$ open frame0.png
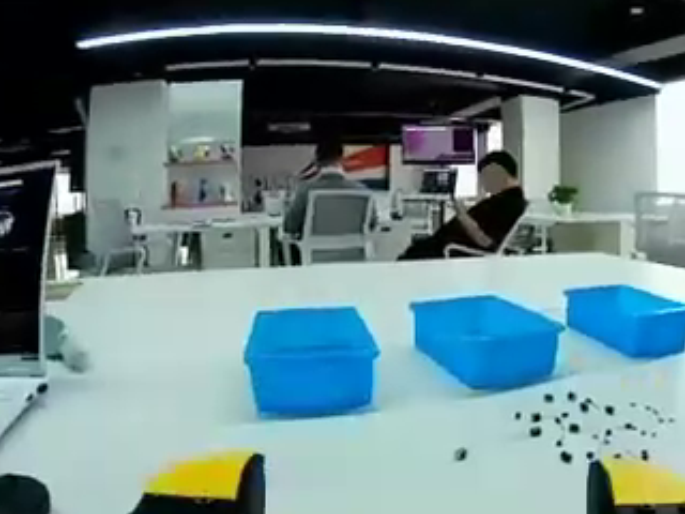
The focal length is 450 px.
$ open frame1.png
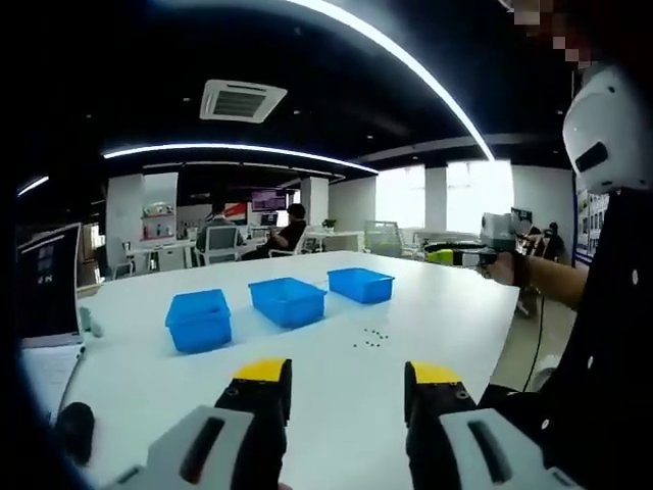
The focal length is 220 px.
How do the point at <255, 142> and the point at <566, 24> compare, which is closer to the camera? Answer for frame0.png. the point at <566, 24>
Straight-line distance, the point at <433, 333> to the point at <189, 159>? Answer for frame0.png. 3.91 metres
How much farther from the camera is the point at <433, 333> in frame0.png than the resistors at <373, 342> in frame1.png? 0.16 metres
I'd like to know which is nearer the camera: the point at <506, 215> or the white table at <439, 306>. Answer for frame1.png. the point at <506, 215>
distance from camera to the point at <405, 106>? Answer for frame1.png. 2.32 metres
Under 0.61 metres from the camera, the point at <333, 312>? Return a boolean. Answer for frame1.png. true
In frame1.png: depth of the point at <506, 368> 1.12 metres
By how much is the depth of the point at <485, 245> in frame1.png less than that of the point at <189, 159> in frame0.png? 3.61 metres
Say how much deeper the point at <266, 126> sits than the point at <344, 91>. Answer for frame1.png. 0.67 metres
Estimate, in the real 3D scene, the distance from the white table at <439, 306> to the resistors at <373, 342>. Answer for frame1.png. 0.23 metres
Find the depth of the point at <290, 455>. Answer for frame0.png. 0.32 metres
